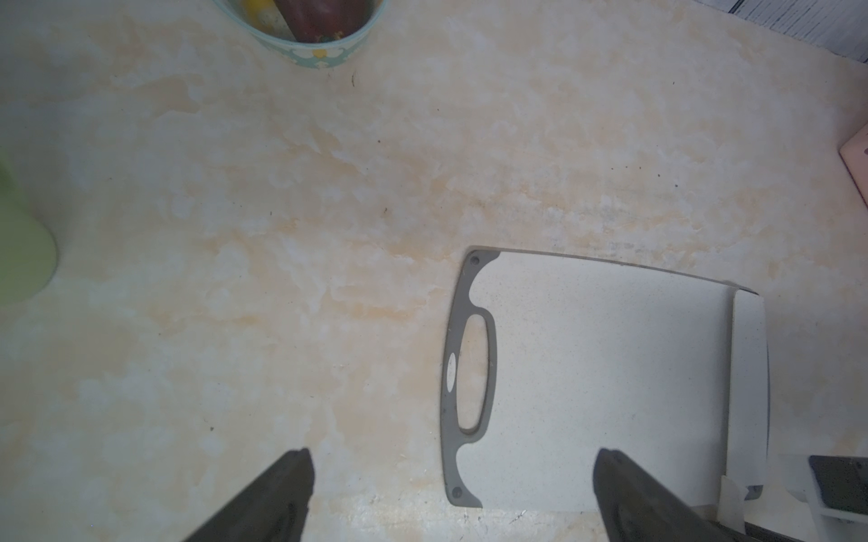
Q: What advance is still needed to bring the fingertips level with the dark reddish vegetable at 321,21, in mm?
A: 185
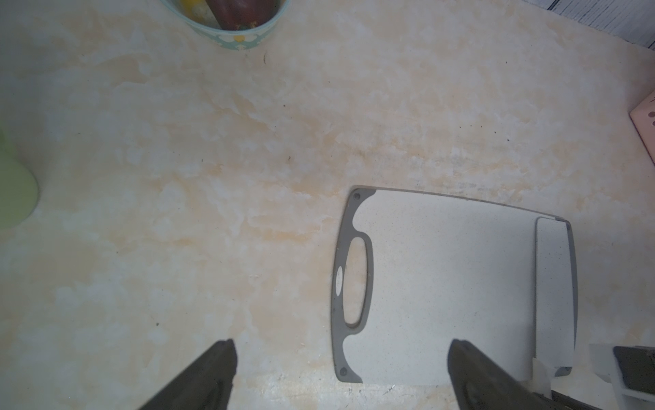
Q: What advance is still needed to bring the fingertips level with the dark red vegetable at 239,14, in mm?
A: 185
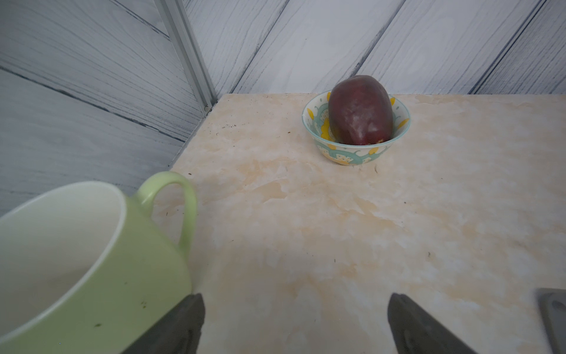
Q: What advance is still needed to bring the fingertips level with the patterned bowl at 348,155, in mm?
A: 142
